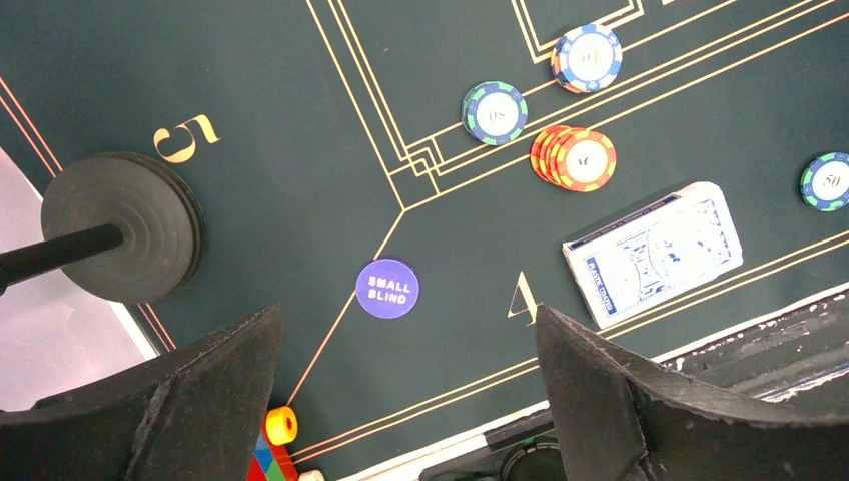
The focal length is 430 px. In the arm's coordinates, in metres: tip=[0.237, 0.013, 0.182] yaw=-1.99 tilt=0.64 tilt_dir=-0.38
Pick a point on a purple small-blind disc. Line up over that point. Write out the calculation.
Purple small-blind disc: at (387, 281)
Spot straight below the gripper: (422, 229)
Error right in the picture ≈ -0.026 m
Error up in the picture ≈ -0.040 m
Picture right, in the arm's axes = (cos(yaw), sin(yaw)) = (cos(-1.99), sin(-1.99)) = (-0.407, -0.913)
Picture up, in the arm's axes = (-sin(yaw), cos(yaw)) = (0.913, -0.407)
Move = error right × picture right + error up × picture up = -0.026 × (-0.407, -0.913) + (-0.040) × (0.913, -0.407) = (-0.026, 0.040) m
Goal = tip + move = (0.237, 0.013) + (-0.026, 0.040) = (0.211, 0.053) m
Distance to move = √((-0.026)² + 0.040²) = 0.048 m
Lined up to begin with (within 0.02 m)? 0.048 ≥ 0.02, so no
